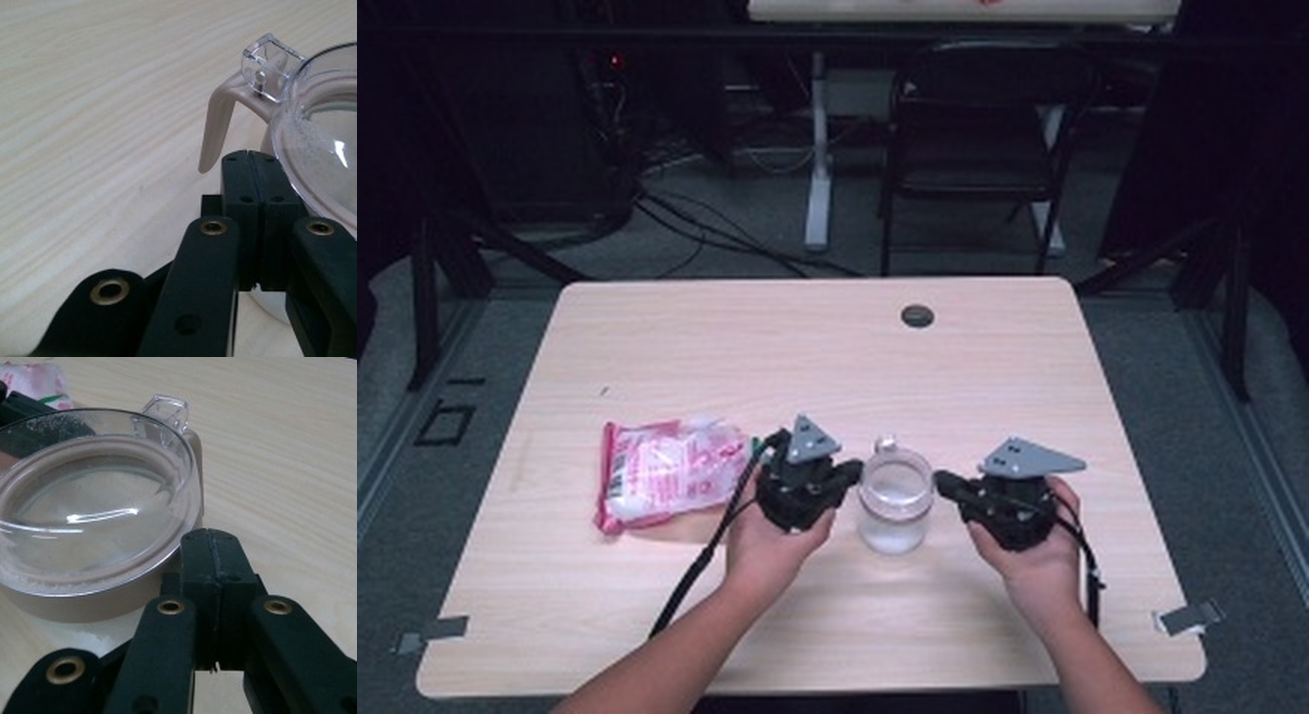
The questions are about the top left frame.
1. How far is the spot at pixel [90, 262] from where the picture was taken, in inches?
In camera coordinates, the spot at pixel [90, 262] has a depth of 6.8 in.
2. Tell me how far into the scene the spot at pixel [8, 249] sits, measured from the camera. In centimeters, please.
In this image, the depth of the spot at pixel [8, 249] is roughly 18.0 cm.
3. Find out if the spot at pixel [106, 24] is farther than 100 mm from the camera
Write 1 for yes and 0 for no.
1
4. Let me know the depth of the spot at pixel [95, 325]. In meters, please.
The spot at pixel [95, 325] appears at a camera distance of 0.055 m.
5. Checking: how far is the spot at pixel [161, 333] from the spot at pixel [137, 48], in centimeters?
The segment joining the spot at pixel [161, 333] and the spot at pixel [137, 48] has a length of 27.1 cm.
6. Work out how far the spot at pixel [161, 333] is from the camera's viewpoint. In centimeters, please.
The z-distance from the camera to the spot at pixel [161, 333] is 4.9 cm.
